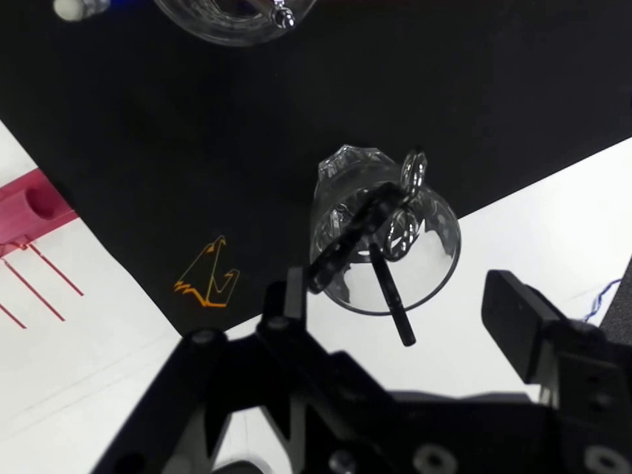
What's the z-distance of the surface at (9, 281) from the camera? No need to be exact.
approx. 36 centimeters
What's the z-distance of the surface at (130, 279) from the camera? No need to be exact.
approx. 36 centimeters
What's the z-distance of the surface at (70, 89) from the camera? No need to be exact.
approx. 30 centimeters
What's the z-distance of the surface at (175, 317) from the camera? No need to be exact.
approx. 38 centimeters
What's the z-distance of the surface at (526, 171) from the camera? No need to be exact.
approx. 35 centimeters
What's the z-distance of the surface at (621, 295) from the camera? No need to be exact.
approx. 131 centimeters
